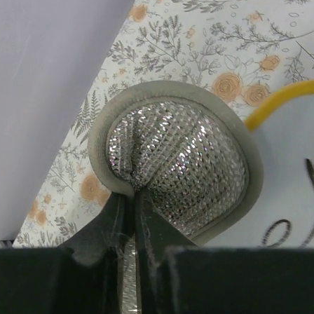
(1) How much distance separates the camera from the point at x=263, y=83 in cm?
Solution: 35.7 centimetres
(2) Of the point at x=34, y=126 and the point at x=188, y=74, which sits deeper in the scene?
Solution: The point at x=34, y=126
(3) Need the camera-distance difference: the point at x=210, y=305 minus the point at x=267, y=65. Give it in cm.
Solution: -32.7 centimetres
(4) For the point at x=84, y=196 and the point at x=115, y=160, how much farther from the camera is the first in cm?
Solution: 37.2 centimetres
